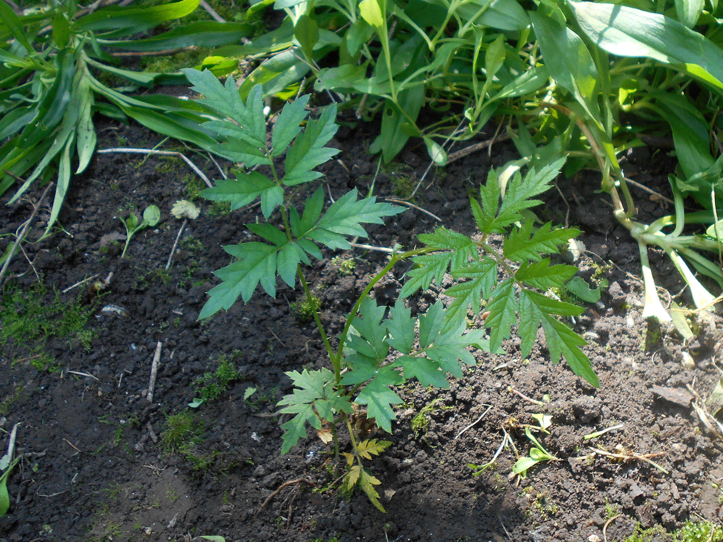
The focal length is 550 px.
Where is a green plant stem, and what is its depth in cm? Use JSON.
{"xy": [316, 317], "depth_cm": 28.2}
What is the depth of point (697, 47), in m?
0.31
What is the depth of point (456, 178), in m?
0.38
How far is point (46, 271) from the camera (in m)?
0.36
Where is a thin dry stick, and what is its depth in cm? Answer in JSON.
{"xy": [160, 153], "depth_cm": 39.2}
